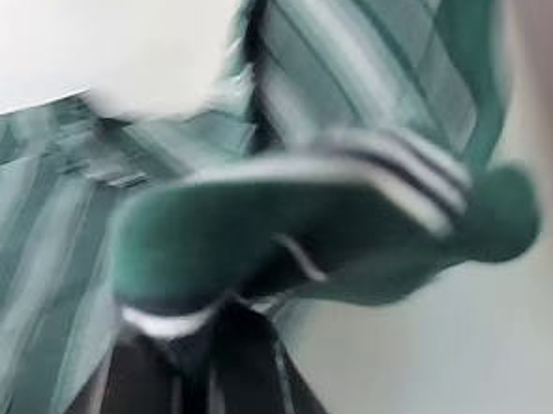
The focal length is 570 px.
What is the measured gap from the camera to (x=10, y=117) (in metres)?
0.311

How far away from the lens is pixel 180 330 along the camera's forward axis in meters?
0.067

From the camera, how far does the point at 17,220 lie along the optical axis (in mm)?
252

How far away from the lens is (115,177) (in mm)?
272

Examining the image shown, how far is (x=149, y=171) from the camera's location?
10.87 inches

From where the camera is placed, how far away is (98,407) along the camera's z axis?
60 mm

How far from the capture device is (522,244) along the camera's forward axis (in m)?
0.091

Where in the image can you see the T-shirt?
(315,208)

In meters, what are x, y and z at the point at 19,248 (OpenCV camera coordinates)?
(-0.115, 0.018, 0.239)

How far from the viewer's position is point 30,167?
278 mm
